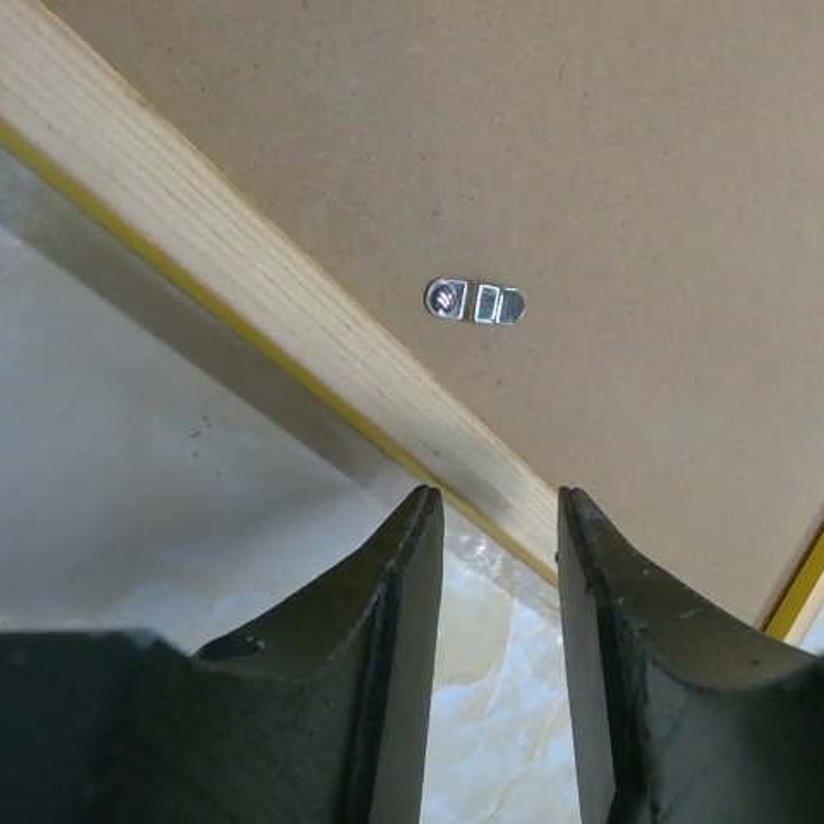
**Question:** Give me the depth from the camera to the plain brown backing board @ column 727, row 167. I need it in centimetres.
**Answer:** 20.3 cm.

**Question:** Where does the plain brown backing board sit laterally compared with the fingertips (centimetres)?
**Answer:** 6.2 cm to the right.

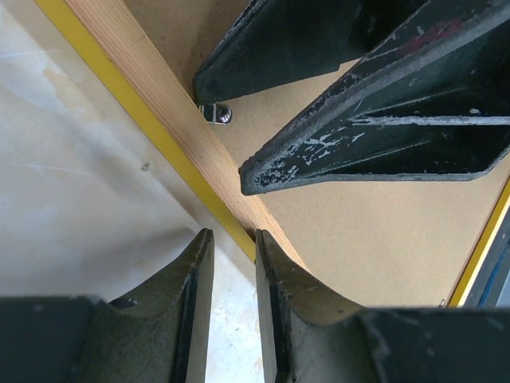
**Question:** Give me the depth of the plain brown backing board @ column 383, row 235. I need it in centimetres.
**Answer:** 24.5 cm.

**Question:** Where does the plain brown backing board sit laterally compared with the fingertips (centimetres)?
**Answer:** 10.7 cm to the right.

